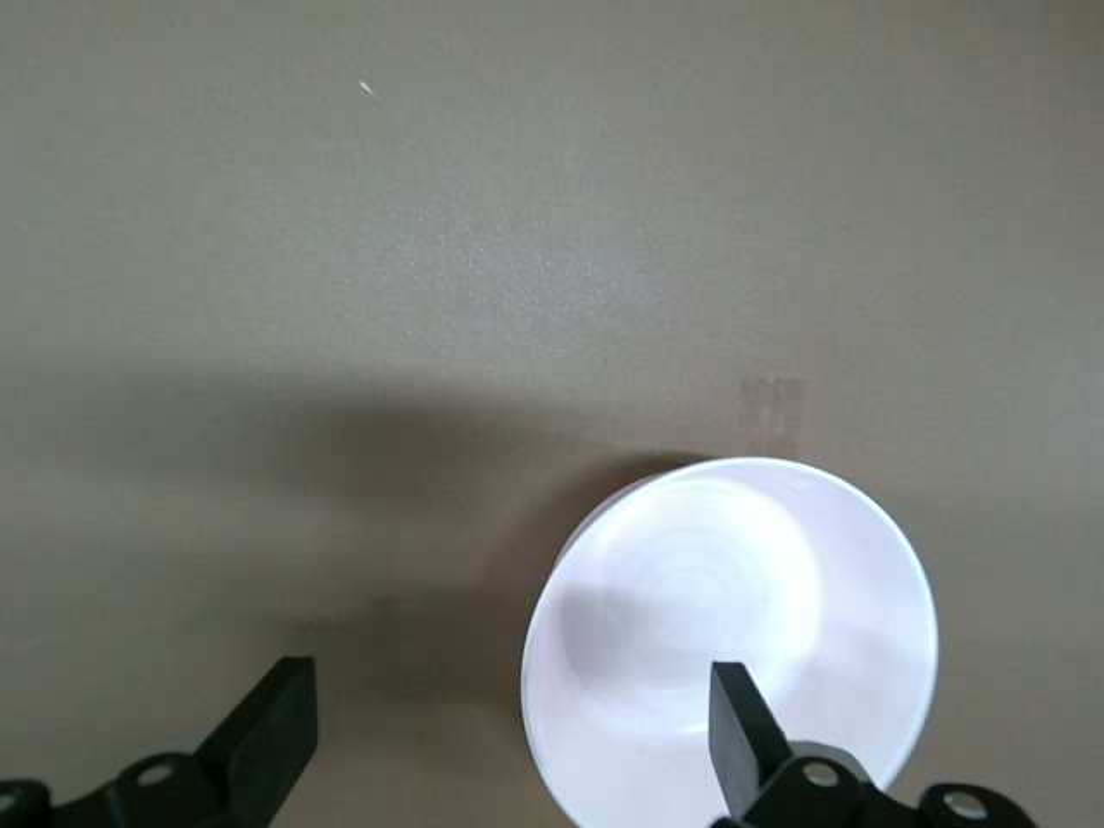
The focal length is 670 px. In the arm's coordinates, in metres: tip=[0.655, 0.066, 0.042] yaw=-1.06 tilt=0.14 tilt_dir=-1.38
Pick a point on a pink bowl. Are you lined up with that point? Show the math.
Pink bowl: at (733, 628)
Spot straight below the gripper: (503, 594)
Error right in the image ≈ 0.077 m
Error up in the image ≈ -0.017 m
Image right, in the arm's axes = (cos(yaw), sin(yaw)) = (cos(-1.06), sin(-1.06)) = (0.489, -0.872)
Image up, in the arm's axes = (-sin(yaw), cos(yaw)) = (0.872, 0.489)
Move = error right × image right + error up × image up = 0.077 × (0.489, -0.872) + (-0.017) × (0.872, 0.489) = (0.023, -0.075) m
Target = tip + move = (0.655, 0.066) + (0.023, -0.075) = (0.678, -0.009) m
Length of the move = √(0.023² + (-0.075)²) = 0.078 m
Lined up (within 0.02 m)? 0.078 ≥ 0.02, so no
